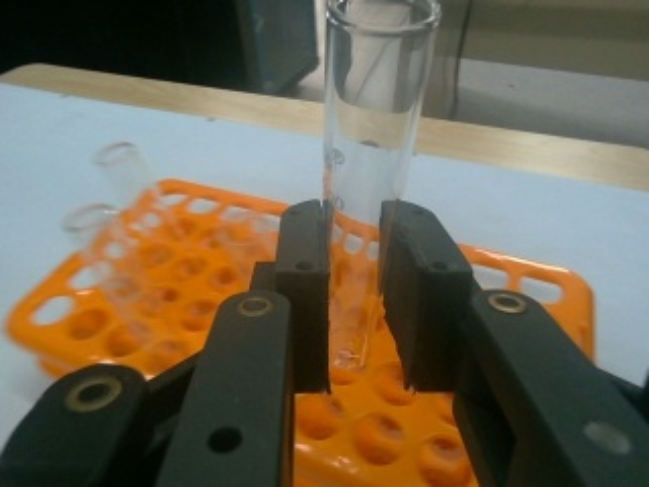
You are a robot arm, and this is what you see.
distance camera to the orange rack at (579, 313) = 18 centimeters
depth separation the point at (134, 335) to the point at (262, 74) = 143 centimeters
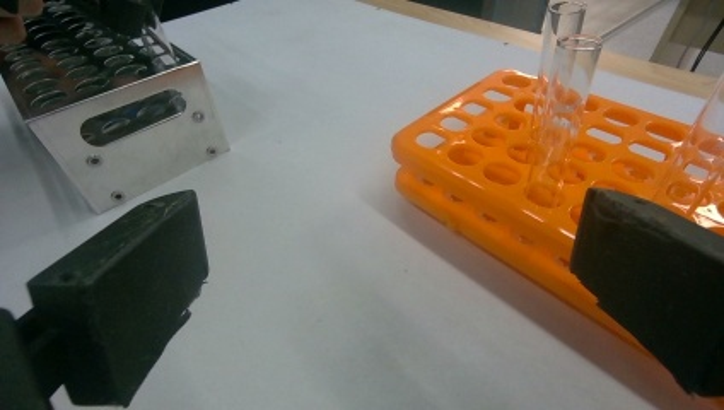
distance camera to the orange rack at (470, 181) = 18 centimeters
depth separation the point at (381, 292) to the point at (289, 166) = 8 centimeters
